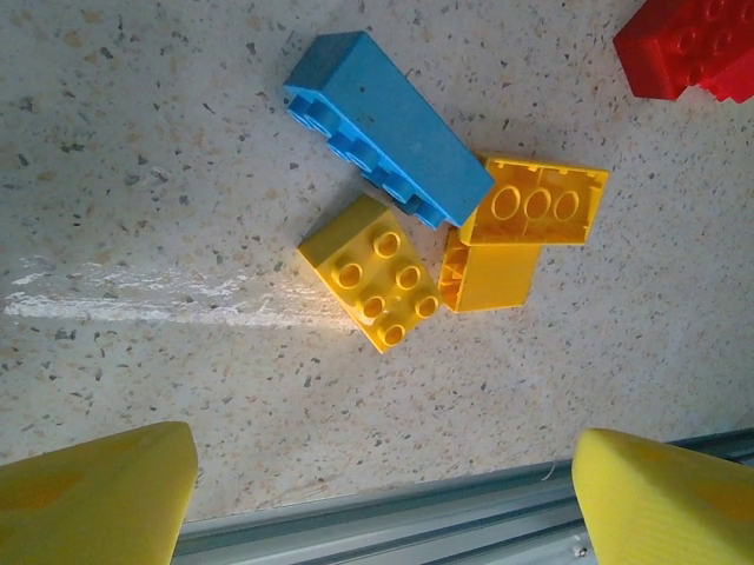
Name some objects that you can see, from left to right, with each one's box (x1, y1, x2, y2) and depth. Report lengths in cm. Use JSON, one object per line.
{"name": "blue toy brick", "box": [285, 32, 494, 228], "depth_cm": 11.4}
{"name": "yellow toy brick", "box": [298, 195, 441, 353], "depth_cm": 15.1}
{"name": "yellow toy brick", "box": [438, 228, 541, 312], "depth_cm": 18.3}
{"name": "yellow toy brick", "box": [459, 153, 609, 246], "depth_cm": 17.4}
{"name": "red toy brick", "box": [614, 0, 754, 101], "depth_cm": 17.2}

